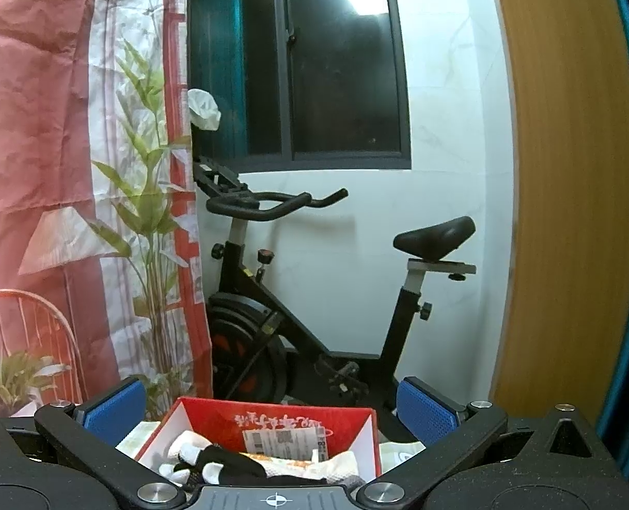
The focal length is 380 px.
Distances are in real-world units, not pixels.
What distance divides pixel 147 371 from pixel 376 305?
847 mm

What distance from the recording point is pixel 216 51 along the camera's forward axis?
1647mm

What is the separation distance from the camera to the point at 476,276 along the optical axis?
4.282 feet

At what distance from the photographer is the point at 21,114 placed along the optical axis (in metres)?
0.561

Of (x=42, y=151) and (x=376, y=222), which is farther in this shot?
(x=376, y=222)

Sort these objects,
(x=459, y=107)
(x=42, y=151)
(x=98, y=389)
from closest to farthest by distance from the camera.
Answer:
(x=42, y=151)
(x=98, y=389)
(x=459, y=107)

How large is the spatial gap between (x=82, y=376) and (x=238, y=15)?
65.85 inches

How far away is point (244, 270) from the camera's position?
4.127ft

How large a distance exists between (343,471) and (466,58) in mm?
1326

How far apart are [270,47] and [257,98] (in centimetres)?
25.2

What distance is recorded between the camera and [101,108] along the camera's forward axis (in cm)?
77.1

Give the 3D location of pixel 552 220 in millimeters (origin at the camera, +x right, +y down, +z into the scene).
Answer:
(470, -77, 656)

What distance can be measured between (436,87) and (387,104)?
23.8 centimetres

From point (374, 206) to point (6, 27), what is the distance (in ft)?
4.099

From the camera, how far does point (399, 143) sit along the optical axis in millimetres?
1439

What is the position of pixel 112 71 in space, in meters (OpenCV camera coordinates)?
(-0.479, -0.469, 0.784)

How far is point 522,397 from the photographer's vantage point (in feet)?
2.364

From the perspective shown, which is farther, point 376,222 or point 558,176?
point 376,222

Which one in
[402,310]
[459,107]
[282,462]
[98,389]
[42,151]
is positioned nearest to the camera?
[282,462]

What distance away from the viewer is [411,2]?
1.202 meters

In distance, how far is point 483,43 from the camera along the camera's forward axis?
0.987m

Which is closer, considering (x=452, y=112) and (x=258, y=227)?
(x=452, y=112)

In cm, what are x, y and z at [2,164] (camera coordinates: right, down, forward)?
(-57.4, -18.9, 53.6)
